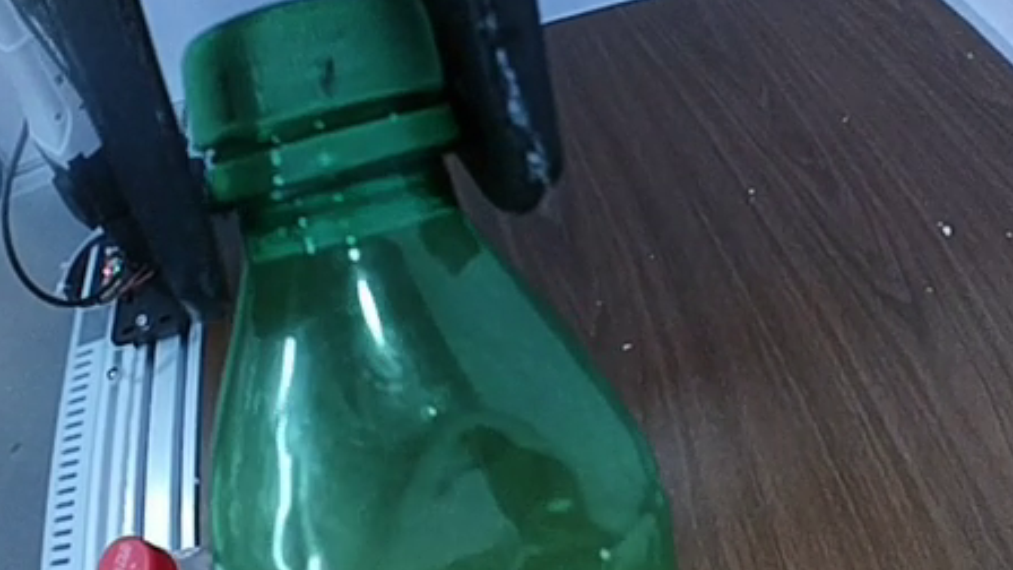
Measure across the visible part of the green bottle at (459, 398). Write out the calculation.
Real span ≈ 4.3 cm
Edge pixels: (217, 422), (602, 384)
Span in the image = sqrt((602 - 217)^2 + (422 - 384)^2) = 387 px
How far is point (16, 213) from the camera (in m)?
0.691
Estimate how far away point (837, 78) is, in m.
0.580
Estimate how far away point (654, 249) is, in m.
0.505
